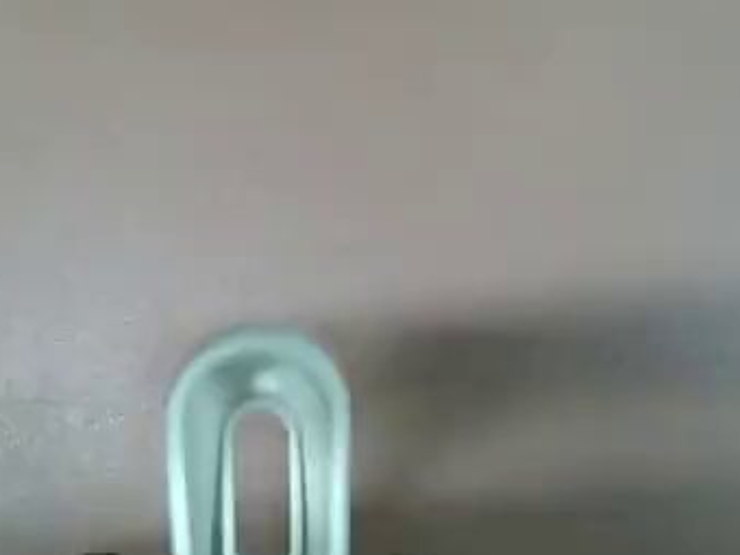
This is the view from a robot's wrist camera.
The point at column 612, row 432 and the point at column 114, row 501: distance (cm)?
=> about 13.9 cm
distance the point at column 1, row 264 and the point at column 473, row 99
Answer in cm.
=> about 14.2 cm
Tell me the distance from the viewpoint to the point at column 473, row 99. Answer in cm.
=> about 24.8 cm
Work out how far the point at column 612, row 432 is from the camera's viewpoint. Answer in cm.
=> about 23.9 cm
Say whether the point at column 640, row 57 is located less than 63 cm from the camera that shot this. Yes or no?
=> yes
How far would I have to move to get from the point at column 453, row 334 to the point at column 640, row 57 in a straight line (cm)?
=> about 9.8 cm
